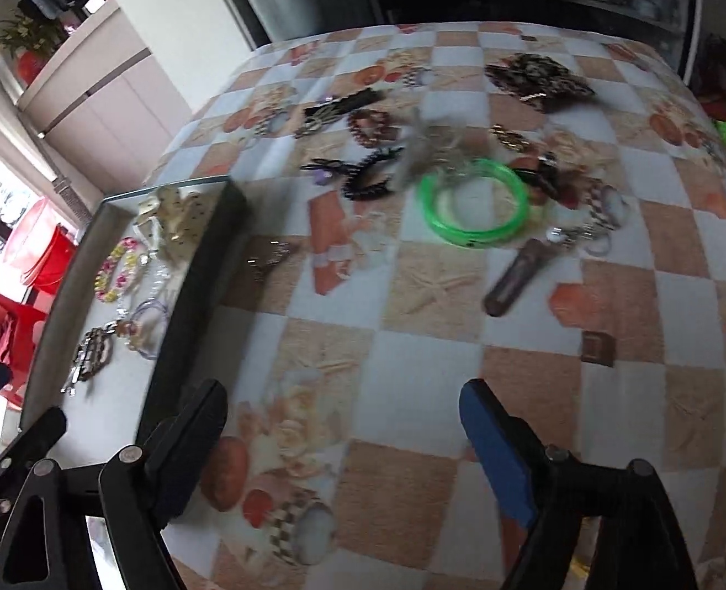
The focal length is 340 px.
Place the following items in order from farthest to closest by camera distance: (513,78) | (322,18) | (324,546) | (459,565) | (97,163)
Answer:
(97,163)
(322,18)
(513,78)
(324,546)
(459,565)

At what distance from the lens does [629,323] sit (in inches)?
6.41

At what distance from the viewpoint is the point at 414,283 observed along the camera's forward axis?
21.3cm

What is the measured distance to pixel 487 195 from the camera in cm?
23.0

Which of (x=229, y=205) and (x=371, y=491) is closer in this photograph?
(x=371, y=491)

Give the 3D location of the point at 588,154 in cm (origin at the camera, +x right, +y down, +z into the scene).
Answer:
(19.4, -11.8, 22.4)

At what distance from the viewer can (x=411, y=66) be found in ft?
1.120

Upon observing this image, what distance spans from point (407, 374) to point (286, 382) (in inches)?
2.94

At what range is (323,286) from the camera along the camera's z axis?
22.9 centimetres

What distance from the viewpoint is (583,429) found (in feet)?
0.482

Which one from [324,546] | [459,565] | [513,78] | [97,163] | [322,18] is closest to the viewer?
[459,565]

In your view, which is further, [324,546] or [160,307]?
[160,307]

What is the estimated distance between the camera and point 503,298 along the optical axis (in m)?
0.192

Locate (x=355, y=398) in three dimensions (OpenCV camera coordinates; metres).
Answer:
(-0.004, 0.059, 0.189)

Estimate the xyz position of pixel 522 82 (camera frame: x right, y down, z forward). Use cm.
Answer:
(14.5, -18.9, 23.5)

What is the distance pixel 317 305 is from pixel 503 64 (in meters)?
0.354

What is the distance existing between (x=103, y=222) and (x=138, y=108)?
34.67 inches

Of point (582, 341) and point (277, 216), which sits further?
point (277, 216)

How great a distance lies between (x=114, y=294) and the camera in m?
0.264

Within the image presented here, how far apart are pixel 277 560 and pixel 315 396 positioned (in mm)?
108

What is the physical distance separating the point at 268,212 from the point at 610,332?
0.272m

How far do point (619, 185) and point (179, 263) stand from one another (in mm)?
350

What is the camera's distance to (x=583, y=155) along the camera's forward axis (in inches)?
8.85
